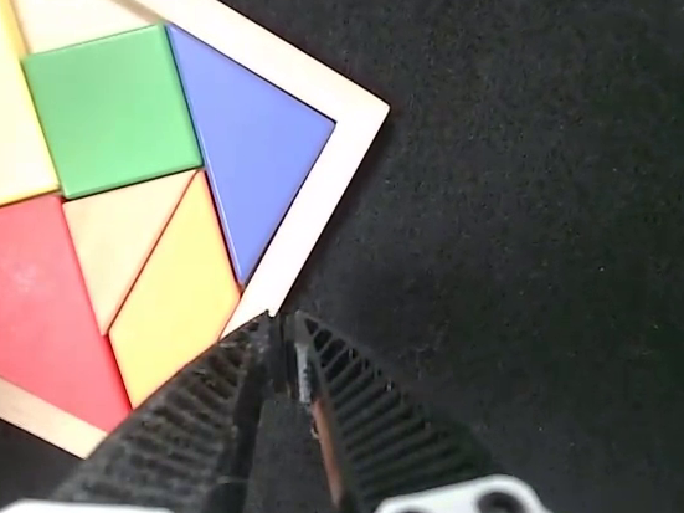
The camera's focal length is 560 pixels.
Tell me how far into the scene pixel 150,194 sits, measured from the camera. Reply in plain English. From where the picture was taken, pixel 150,194 is about 6.0 in away.
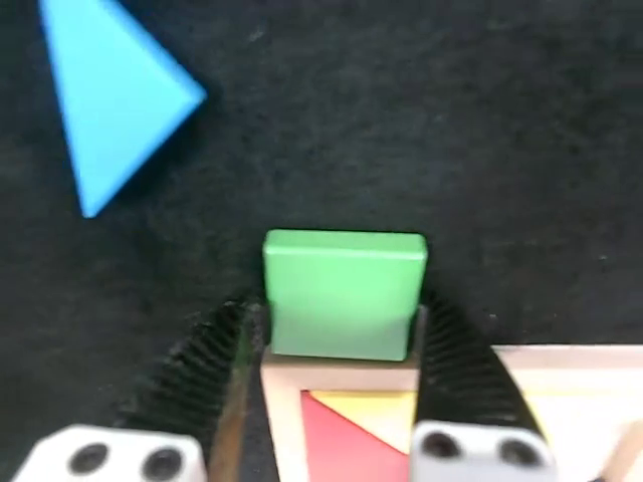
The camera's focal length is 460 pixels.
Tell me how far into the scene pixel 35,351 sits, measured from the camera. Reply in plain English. From where the picture was taken, pixel 35,351 is about 6.1 in away.
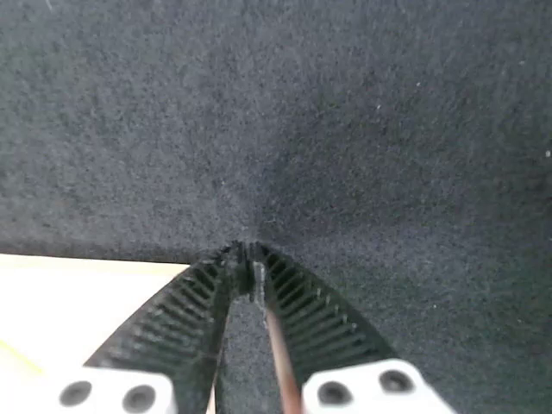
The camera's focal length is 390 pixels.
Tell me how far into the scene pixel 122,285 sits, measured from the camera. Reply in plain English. From where the picture was taken, pixel 122,285 is about 5.6 in away.
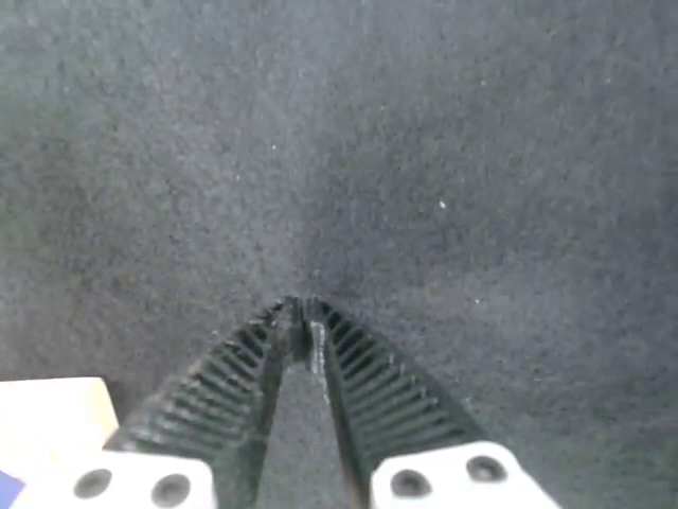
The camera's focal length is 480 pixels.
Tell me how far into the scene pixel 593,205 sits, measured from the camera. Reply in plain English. From where the picture was taken, pixel 593,205 is about 4.6 in away.
